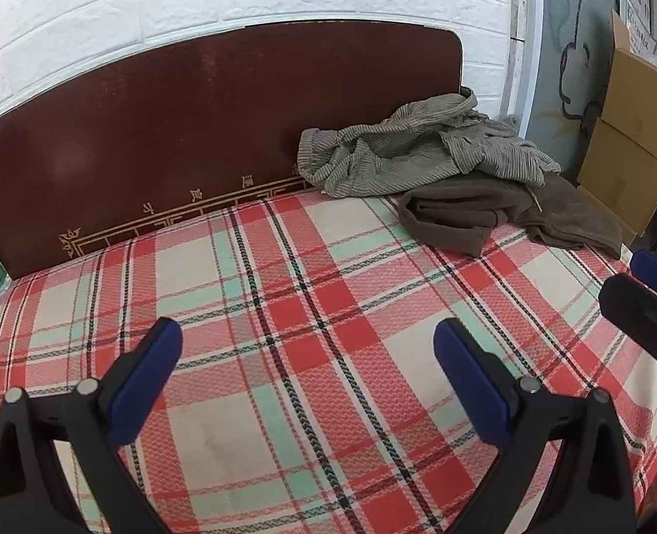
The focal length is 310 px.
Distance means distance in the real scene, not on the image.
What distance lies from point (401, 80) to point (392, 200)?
185mm

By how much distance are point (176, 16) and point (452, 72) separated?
431 millimetres

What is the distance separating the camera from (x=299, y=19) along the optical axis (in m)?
0.300

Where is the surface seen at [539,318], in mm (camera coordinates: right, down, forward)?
(235, 62, 277)

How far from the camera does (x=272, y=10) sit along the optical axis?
281mm

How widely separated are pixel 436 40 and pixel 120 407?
54.7 centimetres

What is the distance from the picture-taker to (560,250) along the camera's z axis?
335 millimetres

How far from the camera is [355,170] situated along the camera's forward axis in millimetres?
408

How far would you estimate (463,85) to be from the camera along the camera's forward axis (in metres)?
0.463

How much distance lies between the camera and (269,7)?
27.8 centimetres

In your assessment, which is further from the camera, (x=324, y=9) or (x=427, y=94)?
(x=427, y=94)

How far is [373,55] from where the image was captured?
1.136ft

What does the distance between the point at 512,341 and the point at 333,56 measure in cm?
40.0

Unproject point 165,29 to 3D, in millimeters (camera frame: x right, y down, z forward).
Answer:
(-197, -288, 248)

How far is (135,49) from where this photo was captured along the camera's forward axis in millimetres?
248

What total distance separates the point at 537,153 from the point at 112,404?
0.517 m

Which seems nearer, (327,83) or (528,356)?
(528,356)

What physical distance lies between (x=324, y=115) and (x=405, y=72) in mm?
148

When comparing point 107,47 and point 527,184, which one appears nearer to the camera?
point 107,47

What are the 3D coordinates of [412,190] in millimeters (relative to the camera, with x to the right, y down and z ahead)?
(108, -95, 367)

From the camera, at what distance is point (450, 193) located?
35.2 cm
